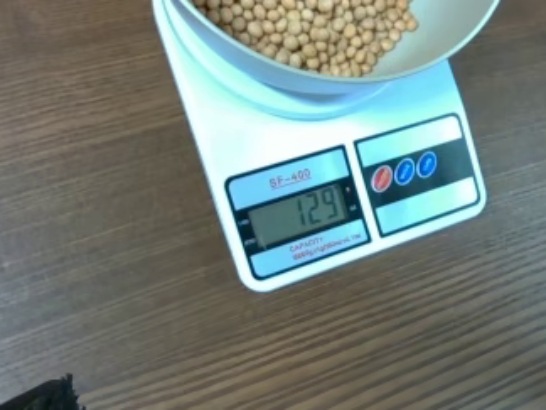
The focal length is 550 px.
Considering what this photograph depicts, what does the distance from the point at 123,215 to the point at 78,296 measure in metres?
0.046

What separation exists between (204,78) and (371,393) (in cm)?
19.3

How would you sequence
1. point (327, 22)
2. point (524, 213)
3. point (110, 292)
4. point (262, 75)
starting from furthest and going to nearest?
point (524, 213) → point (110, 292) → point (327, 22) → point (262, 75)

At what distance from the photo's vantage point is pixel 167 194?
0.986 feet

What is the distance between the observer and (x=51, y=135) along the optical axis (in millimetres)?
296

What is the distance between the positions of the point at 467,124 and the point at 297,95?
10.8cm

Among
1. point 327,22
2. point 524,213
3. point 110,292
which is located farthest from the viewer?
point 524,213

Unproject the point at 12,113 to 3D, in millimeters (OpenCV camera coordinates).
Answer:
(-129, -45, 295)

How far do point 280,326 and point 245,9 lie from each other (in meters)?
0.162

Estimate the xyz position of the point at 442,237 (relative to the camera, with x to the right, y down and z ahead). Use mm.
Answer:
(102, 19, 320)

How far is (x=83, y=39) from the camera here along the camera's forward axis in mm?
305

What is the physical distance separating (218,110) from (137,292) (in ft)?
0.335

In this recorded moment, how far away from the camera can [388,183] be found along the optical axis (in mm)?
301

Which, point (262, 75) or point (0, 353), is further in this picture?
point (0, 353)

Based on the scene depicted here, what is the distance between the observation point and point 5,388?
0.277 m

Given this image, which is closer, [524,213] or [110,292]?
[110,292]

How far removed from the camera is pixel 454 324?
0.314 metres

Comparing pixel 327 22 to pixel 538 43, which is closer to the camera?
pixel 327 22

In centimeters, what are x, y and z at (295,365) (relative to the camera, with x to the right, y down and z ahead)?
(1.3, 8.7, 29.8)

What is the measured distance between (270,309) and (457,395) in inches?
4.84

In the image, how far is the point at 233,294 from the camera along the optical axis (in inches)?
11.74

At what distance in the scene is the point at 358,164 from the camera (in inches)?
11.72

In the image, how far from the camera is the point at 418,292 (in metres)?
0.313
